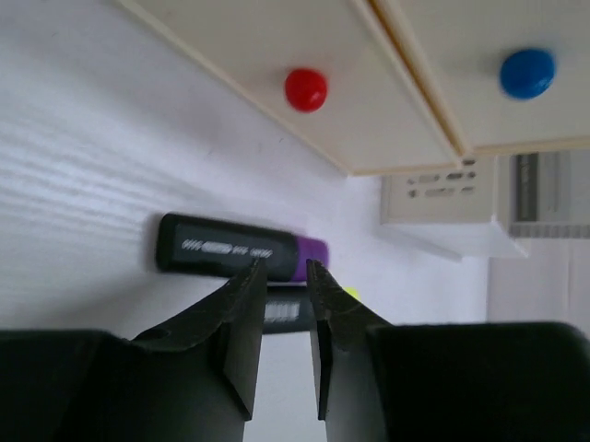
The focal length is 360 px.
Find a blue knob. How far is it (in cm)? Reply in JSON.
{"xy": [527, 73], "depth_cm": 13.5}
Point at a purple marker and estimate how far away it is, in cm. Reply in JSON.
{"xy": [201, 246], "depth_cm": 14.7}
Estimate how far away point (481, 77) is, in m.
0.152
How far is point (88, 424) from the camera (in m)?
0.040
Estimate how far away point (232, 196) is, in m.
0.176
